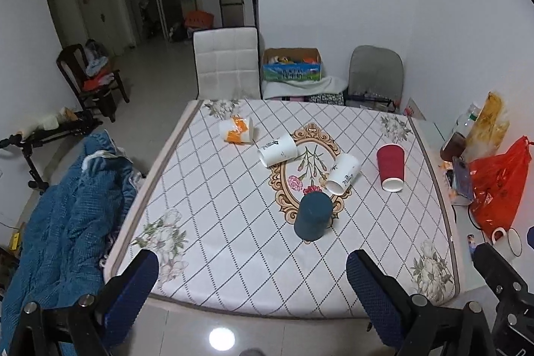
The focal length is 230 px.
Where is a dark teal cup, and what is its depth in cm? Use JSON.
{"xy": [312, 216], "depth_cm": 40.2}
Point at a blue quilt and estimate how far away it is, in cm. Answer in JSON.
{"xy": [68, 210], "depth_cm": 88.8}
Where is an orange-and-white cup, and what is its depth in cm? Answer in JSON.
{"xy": [236, 129], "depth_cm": 63.0}
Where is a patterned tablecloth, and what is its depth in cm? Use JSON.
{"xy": [211, 213], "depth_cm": 53.4}
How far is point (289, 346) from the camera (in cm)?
87.8
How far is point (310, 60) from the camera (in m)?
1.27
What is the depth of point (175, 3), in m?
3.18
